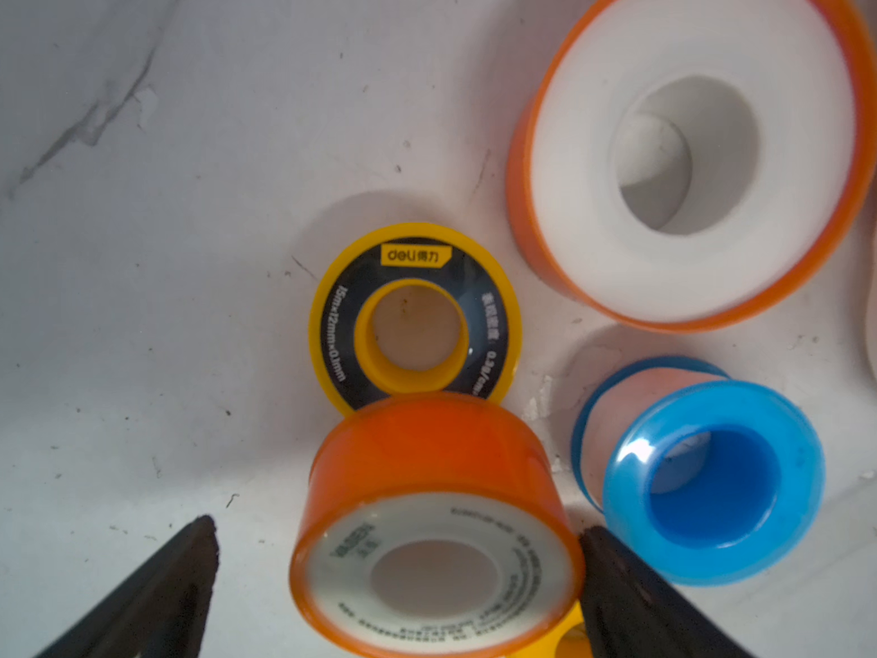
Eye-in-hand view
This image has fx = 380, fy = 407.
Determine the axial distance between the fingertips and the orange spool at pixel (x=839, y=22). Approximately 3.3cm.
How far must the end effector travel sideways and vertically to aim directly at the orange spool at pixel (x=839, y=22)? Right by 8.8cm; up by 10.6cm.
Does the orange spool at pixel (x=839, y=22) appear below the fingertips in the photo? No.
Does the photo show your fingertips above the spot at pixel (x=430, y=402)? No.
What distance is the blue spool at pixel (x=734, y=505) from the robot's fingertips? Approximately 9.0cm.
